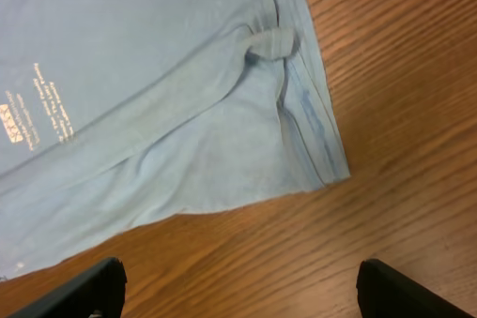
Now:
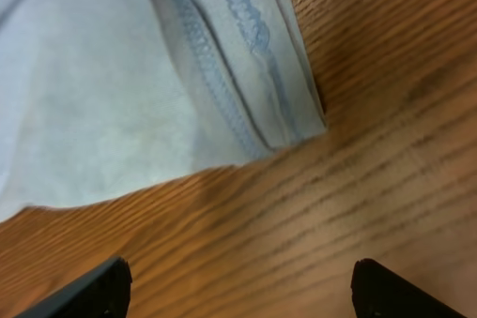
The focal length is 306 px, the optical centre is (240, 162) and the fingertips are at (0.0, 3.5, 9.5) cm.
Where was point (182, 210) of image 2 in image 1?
[260, 224]
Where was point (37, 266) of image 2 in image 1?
[157, 259]
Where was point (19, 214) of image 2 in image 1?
[165, 220]
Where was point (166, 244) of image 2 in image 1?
[247, 245]
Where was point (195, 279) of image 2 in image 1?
[262, 269]
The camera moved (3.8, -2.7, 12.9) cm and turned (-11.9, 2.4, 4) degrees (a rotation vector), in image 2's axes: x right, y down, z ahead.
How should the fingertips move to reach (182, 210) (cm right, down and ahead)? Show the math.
In image 1: (260, 224)
Lens distortion: small
Corrected for the turn = (260, 224) rotated by (11.9, -2.4, -4) degrees = (249, 159)
Parallax in x = 249 − 182 = 67 px
Pixels from centre = 249 − 240 = 9 px
Depth = (focal length × move right − pixels from centre × move ahead) / parallax = (306 × 3.8 − 9 × 12.9) / 67 = (1162.8 − 116.1) / 67 = 1046.7 / 67 = 15.6 cm
Right of the camera = (x − centre x) × depth / focal length = (182 − 240) × 15.6 / 306 = -3.0 cm
Down from the camera = (y − centre y) × depth / focal length = (210 − 162) × 15.6 / 306 = 2.4 cm
Offset = (right, down, depth) − fingertips = (-3.0, 2.4, 15.6) − (0.0, 3.5, 9.5) = (-3.0, -1.1, 6.1) cm
Between the fingers? no
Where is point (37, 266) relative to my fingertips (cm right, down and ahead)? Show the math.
In image 1: (157, 259)
Lens distortion: small
Corrected for the turn = (157, 259) rotated by (11.9, -2.4, -4) degrees = (152, 199)
Parallax in x = 152 − 37 = 115 px
Pixels from centre = 152 − 240 = -88 px
Depth = (focal length × move right − pixels from centre × move ahead) / parallax = (306 × 3.8 − (-88) × 12.9) / 115 = (1162.8 − (-1135.2)) / 115 = 2298 / 115 = 20.0 cm
Right of the camera ≈ -13.5 cm
Down from the camera ≈ 6.9 cm
Offset = (right, down, depth) − fingertips = (-13.5, 6.9, 20.0) − (0.0, 3.5, 9.5) = (-13.5, 3.4, 10.5) cm
Between the fingers? no
